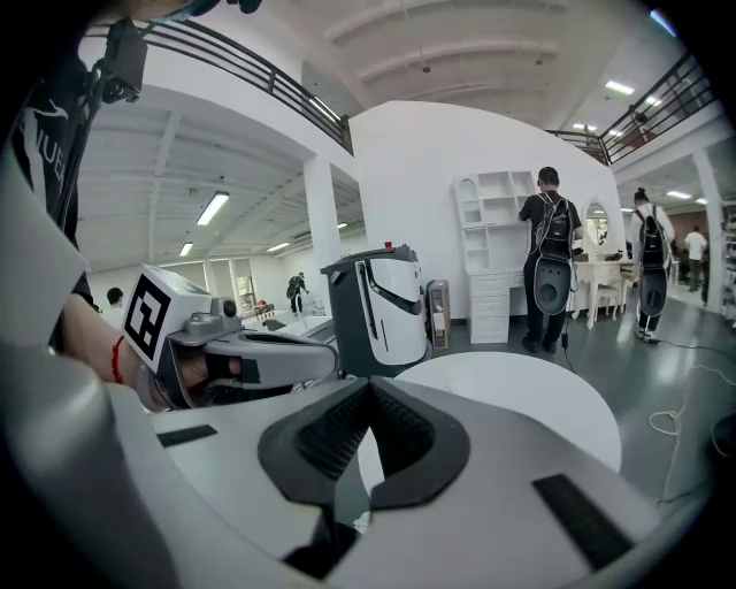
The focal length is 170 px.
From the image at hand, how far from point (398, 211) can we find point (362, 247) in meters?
2.811

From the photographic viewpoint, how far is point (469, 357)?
468mm

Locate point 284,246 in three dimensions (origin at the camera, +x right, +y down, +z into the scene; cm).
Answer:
(-303.1, -167.7, 570.7)

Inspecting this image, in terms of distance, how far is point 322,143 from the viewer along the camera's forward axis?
1.728 metres

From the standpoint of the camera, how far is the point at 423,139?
1922 millimetres

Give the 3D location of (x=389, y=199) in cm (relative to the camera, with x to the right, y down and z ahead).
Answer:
(28.0, -137.2, 233.8)

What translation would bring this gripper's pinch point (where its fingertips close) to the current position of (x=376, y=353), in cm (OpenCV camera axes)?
(5.5, 38.1, 111.5)

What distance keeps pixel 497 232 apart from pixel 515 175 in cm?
75.5

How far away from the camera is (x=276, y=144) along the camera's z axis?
4.352ft

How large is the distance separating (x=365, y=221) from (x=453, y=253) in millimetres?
1384

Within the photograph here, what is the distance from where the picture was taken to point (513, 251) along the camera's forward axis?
1754 millimetres

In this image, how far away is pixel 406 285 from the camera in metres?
1.183

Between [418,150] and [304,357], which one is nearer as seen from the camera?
[304,357]

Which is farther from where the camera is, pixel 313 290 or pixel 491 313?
pixel 313 290

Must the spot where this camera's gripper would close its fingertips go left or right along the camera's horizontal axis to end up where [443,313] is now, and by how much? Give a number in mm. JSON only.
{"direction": "right", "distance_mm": 739}

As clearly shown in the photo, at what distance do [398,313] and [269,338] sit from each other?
1040 millimetres

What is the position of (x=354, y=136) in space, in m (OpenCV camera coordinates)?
(-0.253, -2.628, 2.306)

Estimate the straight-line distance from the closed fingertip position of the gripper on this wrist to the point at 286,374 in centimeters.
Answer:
5.8

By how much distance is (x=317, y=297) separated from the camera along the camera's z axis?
236.78 inches

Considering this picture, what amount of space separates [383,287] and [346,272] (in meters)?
0.287

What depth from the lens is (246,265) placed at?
19.630 ft

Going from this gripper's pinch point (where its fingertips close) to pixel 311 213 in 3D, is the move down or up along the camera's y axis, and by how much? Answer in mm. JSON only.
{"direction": "up", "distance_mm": 960}

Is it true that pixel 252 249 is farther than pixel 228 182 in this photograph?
Yes

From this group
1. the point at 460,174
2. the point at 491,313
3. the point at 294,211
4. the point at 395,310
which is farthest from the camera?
the point at 294,211

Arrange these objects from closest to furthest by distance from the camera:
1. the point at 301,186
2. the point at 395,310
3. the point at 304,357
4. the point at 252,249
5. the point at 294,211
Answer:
the point at 304,357 → the point at 395,310 → the point at 301,186 → the point at 294,211 → the point at 252,249

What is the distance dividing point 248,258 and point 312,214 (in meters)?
6.159

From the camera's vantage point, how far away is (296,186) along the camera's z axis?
2.406 meters
